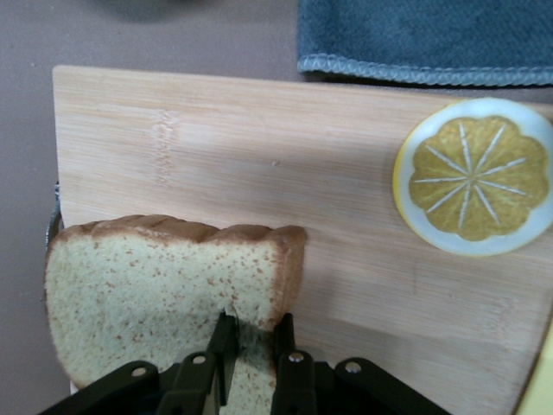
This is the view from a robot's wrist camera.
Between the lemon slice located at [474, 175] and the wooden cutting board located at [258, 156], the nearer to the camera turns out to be the lemon slice.
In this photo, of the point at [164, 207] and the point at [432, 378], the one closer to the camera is the point at [432, 378].
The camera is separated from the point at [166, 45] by 6 in.
